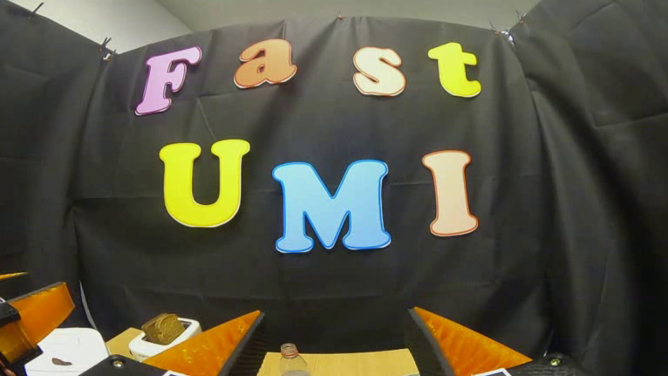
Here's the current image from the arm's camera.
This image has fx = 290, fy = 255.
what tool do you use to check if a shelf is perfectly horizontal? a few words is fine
a spirit level

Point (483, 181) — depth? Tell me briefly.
Estimated at 859 mm.

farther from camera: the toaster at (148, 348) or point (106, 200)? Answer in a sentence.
Point (106, 200) is further.

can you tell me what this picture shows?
a gripper's orange-tipped jaws are open in front of a black cloth backdrop with big colorful letters on it, with a clear bottle and a white toaster-like item with bread on a wooden surface below.

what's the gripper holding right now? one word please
nothing

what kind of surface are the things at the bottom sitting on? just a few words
a light wooden tabletop

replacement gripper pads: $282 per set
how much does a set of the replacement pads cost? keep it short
$282 per set

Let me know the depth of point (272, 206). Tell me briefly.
854 mm from the camera.

